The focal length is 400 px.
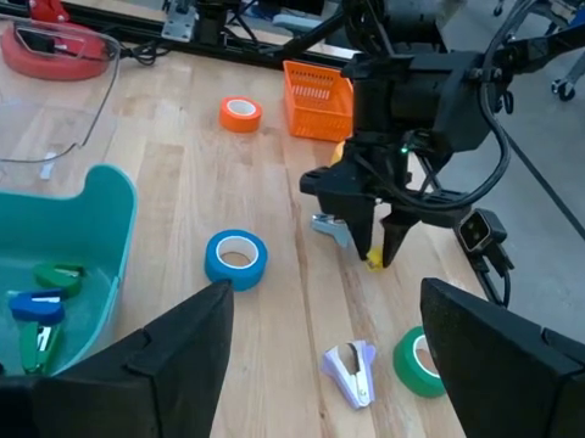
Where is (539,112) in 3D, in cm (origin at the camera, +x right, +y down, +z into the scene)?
(194.7, -84.2, 311.8)

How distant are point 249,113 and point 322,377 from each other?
0.389 meters

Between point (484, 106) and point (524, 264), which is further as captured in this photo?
point (524, 264)

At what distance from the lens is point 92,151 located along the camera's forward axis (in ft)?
1.563

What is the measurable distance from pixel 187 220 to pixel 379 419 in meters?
0.275

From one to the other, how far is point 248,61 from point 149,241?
0.460 m

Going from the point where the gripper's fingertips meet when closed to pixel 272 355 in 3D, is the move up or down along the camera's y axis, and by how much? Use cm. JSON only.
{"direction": "down", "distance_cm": 10.1}

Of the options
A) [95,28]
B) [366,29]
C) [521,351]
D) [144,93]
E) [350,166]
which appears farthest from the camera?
[95,28]

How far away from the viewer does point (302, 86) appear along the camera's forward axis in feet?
2.233

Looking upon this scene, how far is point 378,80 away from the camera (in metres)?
0.342

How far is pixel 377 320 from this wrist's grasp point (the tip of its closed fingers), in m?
0.316

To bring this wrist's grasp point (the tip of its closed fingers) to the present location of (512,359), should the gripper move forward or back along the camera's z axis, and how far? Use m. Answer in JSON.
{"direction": "back", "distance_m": 0.041}

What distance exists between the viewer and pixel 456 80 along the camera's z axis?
11.41 inches

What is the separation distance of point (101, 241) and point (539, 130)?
10.741 feet

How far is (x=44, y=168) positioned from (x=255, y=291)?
278mm

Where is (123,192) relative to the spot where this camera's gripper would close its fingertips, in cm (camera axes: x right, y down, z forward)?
(-13.7, -4.0, 18.7)

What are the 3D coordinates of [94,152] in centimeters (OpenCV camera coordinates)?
(-24.1, -8.1, 47.6)

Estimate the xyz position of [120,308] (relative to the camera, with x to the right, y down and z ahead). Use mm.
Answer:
(-149, 78, 338)

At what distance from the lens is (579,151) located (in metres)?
2.788

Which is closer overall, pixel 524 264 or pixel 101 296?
pixel 101 296

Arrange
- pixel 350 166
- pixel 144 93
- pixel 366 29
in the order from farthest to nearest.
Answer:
1. pixel 144 93
2. pixel 350 166
3. pixel 366 29

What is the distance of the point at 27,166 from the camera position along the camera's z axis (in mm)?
436

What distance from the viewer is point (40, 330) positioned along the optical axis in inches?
12.00

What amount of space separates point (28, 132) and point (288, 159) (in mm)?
327

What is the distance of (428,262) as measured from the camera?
483 millimetres

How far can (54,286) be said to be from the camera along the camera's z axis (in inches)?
12.93

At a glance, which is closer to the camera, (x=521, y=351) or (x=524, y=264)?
(x=521, y=351)
